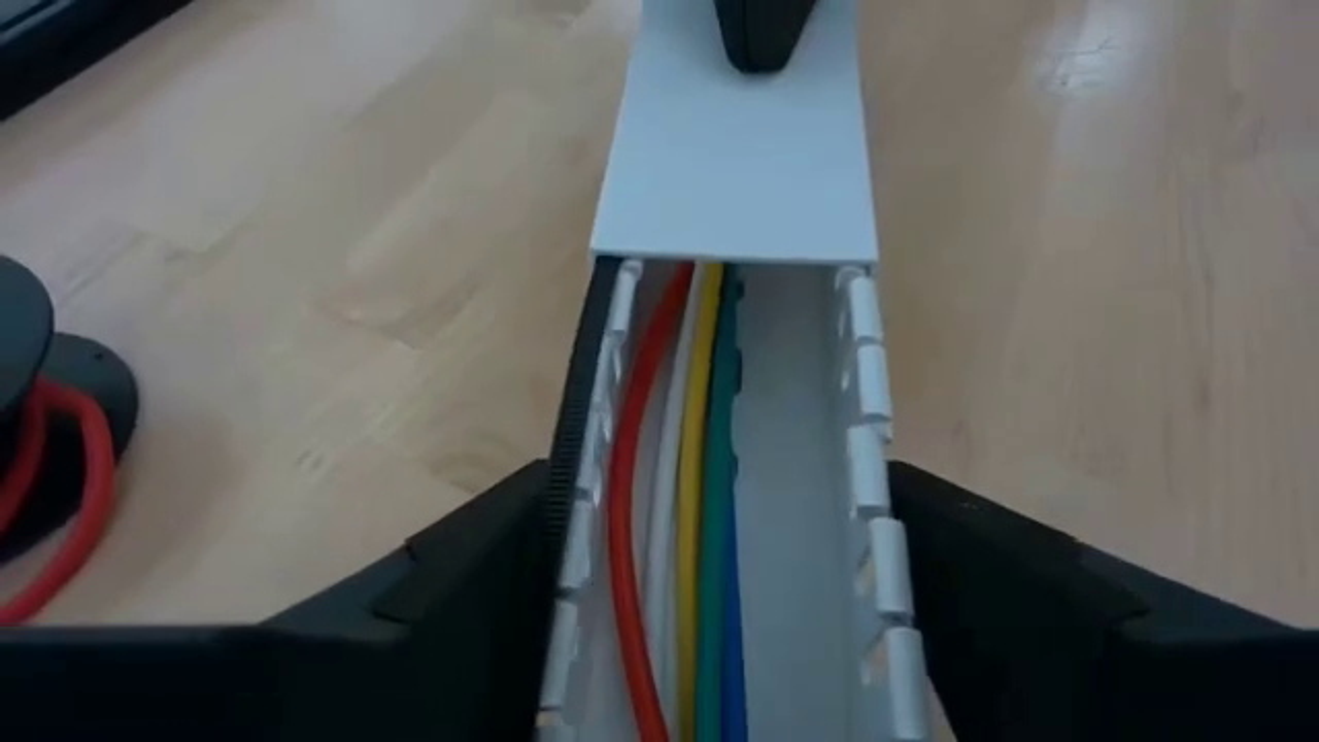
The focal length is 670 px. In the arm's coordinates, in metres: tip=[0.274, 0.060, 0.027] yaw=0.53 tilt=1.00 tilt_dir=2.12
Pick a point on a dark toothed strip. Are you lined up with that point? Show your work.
Dark toothed strip: pixel (584, 413)
Going straight down, the gripper lands at: (722, 535)
Gap right in the picture: about -0.022 m
Gap up in the picture: about 0.005 m
Picture right, in the arm's axes = (cos(yaw), sin(yaw)) = (cos(0.53), sin(0.53)) = (0.863, 0.506)
Picture up, in the arm's axes = (-sin(yaw), cos(yaw)) = (-0.506, 0.863)
Move = gap right * picture right + gap up * picture up = -0.022 * (0.863, 0.506) + 0.005 * (-0.506, 0.863) = (-0.022, -0.007) m
Target = tip + move = (0.274, 0.060) + (-0.022, -0.007) = (0.252, 0.053) m
Distance to move = sqrt((-0.022)^2 + (-0.007)^2) = 0.023 m
Lined up (within 0.02 m)? 0.023 >= 0.02, so no
